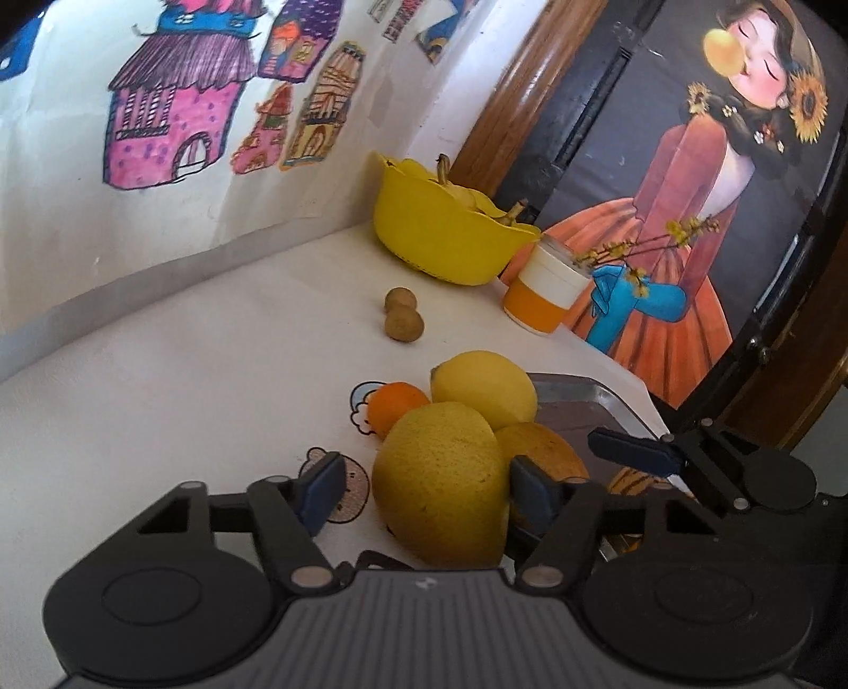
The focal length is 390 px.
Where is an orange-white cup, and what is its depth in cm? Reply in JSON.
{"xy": [546, 296], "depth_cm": 43.4}
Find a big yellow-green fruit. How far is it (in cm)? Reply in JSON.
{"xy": [440, 476], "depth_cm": 12.8}
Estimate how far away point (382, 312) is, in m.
0.310
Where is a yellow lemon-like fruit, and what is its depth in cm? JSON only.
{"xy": [482, 386], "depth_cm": 20.1}
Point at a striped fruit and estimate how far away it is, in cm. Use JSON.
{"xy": [630, 482], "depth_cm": 20.7}
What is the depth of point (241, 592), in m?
0.050
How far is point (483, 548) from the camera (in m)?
0.128
